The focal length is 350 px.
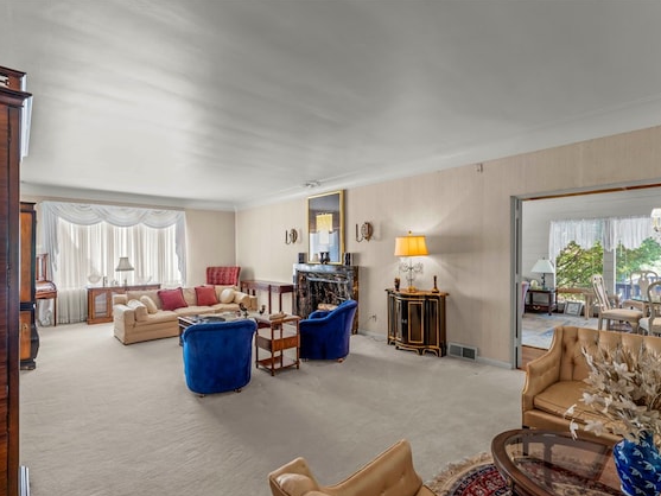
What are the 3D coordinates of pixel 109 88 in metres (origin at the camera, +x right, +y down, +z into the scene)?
(-1.77, -1.28, 2.80)

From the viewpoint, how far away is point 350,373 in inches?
166

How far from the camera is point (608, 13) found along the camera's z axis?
78.6 inches

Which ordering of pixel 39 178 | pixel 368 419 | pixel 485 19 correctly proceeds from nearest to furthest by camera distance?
1. pixel 485 19
2. pixel 368 419
3. pixel 39 178

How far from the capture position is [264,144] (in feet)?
14.2

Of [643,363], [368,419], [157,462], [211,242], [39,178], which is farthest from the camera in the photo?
[211,242]

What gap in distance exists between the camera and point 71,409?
329cm

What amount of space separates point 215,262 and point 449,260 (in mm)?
6380

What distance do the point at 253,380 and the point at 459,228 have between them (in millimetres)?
3348

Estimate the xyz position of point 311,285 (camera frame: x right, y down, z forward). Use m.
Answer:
(-0.39, 0.76, 7.15)

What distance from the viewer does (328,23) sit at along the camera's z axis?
2040 millimetres

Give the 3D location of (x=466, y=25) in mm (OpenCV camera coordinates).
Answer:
(804, -1312, 2080)

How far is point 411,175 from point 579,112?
92.8 inches

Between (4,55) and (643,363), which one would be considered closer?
(643,363)

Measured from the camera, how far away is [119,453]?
8.44 feet

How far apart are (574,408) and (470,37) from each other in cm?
256

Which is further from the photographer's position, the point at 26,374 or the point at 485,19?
the point at 26,374

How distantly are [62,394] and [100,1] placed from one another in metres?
3.72

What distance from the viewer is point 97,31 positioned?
2.07m

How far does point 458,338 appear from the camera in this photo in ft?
16.1

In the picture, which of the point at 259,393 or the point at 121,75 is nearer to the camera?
the point at 121,75

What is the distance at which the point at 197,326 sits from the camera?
3.50 m

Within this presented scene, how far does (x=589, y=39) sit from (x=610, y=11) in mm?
281
